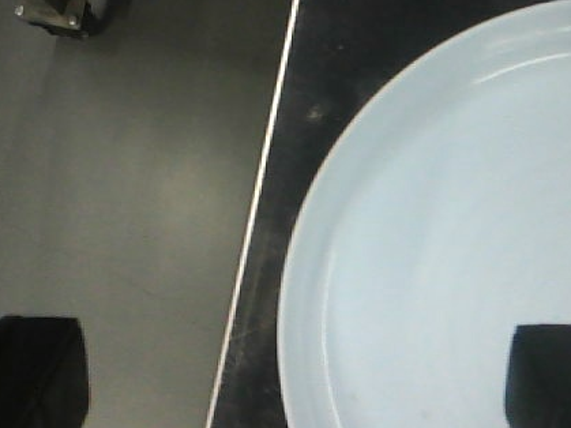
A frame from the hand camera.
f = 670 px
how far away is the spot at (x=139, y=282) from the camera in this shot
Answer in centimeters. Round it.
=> Roughly 101 centimeters
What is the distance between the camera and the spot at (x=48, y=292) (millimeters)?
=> Roughly 1017 millimeters
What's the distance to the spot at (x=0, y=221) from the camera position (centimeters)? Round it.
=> Roughly 104 centimeters
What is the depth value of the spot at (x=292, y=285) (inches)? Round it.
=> Roughly 7 inches
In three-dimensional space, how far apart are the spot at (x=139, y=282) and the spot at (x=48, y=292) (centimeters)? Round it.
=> Roughly 14 centimeters
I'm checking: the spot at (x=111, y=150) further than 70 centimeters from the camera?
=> Yes
